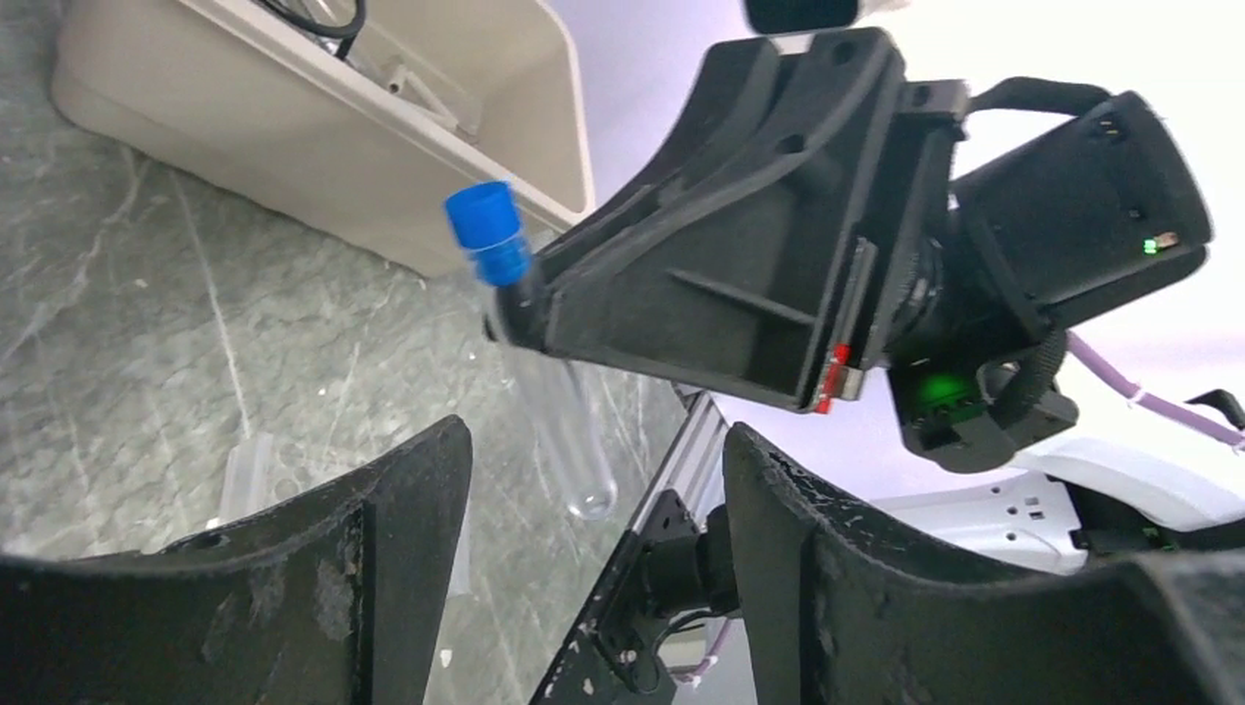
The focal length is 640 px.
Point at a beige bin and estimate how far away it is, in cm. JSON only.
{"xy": [188, 77], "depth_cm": 28.8}
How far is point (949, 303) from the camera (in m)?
0.233
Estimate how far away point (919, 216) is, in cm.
17.5
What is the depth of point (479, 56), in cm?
51.6
